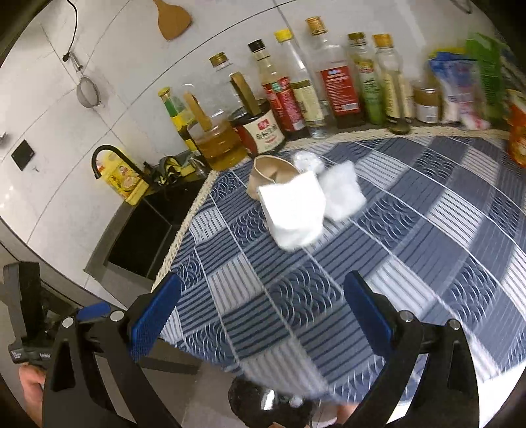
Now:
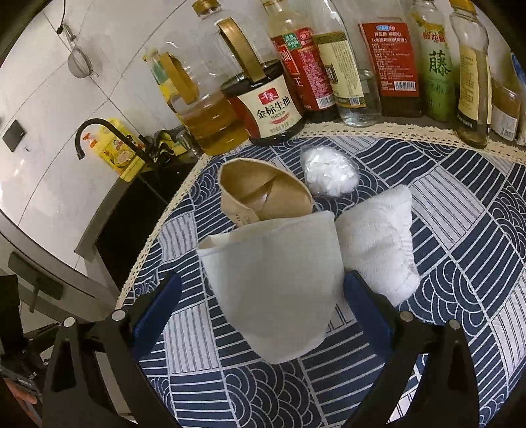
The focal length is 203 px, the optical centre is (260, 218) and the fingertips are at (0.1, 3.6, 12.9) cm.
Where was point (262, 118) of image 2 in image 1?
[259, 139]
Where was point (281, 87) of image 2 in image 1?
[270, 118]
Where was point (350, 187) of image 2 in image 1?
[321, 169]
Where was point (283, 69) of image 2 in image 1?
[270, 105]
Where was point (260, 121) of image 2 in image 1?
[258, 141]
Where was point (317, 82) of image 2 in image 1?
[293, 112]
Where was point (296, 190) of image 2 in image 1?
[290, 175]
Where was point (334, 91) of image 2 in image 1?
[304, 117]
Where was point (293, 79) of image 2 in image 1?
[277, 112]
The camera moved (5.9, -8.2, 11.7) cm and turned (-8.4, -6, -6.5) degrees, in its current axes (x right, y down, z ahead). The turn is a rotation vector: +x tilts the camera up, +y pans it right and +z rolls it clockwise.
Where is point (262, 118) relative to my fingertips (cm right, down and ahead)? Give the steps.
Match in image 1: (259, 139)
Lens distortion: small
With the camera's turn undone = (259, 139) rotated by (8.4, 6, 6.5) degrees = (293, 103)
Shift in x = 293 - 262 = 31 px
Pixels from centre = 293 - 260 = 33 px
Depth = (focal length * move right - pixels from centre * move ahead) / shift = (203 * 5.9 - 33 * 11.7) / 31 = (1197.7 - 386.1) / 31 = 811.6 / 31 = 26.2 cm
Right of the camera ~ 0.2 cm
Down from the camera ~ -14.2 cm
From the fingertips = (right, down, depth) - fingertips = (0.2, -14.2, 26.2) - (0.1, 3.6, 12.9) = (0.1, -17.8, 13.3) cm
Would the fingertips close on that exact spot? no
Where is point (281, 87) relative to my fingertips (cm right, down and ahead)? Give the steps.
Match in image 1: (270, 118)
Lens distortion: large, but it has little effect on this depth
With the camera's turn undone = (270, 118) rotated by (8.4, 6, 6.5) degrees = (308, 79)
Shift in x = 308 - 281 = 27 px
Pixels from centre = 308 - 260 = 48 px
Depth = (focal length * move right - pixels from centre * move ahead) / shift = (203 * 5.9 - 48 * 11.7) / 27 = (1197.7 - 561.6) / 27 = 636.1 / 27 = 23.6 cm
Right of the camera ~ 2.8 cm
Down from the camera ~ -18.0 cm
From the fingertips = (right, down, depth) - fingertips = (2.8, -18.0, 23.6) - (0.1, 3.6, 12.9) = (2.7, -21.6, 10.7) cm
Would the fingertips close on that exact spot? no
